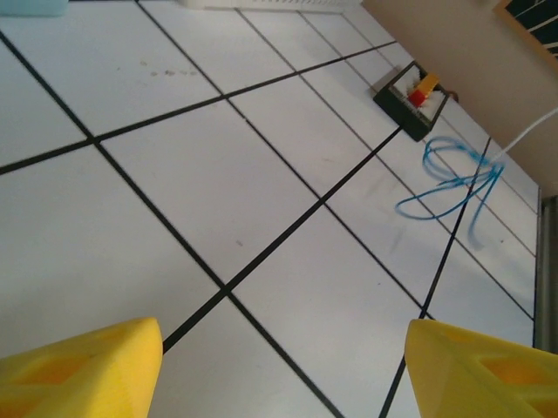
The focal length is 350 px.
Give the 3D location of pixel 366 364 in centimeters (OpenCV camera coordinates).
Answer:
(4.8, 8.2, 18.4)

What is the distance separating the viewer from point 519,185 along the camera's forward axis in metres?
0.46

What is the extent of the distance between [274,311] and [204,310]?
3.6cm

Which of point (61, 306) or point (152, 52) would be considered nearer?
point (61, 306)

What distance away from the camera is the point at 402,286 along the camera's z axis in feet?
0.76

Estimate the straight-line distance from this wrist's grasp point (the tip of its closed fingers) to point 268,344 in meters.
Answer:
0.07

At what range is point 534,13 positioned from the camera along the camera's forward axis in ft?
1.55

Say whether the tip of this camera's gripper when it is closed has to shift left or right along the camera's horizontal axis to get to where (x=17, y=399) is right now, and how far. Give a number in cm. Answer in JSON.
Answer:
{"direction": "left", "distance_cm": 4.6}

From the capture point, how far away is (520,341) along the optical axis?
0.27m

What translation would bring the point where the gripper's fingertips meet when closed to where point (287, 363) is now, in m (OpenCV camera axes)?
(0.003, 0.038, 0.068)

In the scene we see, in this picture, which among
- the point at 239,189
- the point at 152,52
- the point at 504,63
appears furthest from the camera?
the point at 504,63

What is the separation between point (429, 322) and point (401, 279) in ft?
0.52

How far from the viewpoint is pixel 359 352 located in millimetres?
186

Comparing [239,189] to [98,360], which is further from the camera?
[239,189]

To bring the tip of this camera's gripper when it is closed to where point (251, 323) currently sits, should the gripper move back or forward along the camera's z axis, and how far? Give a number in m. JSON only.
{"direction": "forward", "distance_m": 0.070}

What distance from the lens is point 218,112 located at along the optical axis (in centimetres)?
23.0

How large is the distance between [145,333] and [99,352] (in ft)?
0.04

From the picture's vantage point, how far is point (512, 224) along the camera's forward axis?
1.240 feet

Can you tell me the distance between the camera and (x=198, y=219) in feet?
0.59

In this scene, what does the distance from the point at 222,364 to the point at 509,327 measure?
24.3 centimetres

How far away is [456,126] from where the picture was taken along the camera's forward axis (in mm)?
454

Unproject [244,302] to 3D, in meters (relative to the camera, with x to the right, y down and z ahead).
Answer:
(-0.016, 0.045, 0.167)

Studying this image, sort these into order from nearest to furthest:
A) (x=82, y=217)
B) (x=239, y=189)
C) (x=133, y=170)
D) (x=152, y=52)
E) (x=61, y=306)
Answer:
(x=61, y=306) < (x=82, y=217) < (x=133, y=170) < (x=239, y=189) < (x=152, y=52)

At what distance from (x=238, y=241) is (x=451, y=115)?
410mm

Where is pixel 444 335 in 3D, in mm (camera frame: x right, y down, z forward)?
(38, 29, 79)

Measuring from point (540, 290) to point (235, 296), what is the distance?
1.039ft

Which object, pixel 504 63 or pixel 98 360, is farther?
pixel 504 63
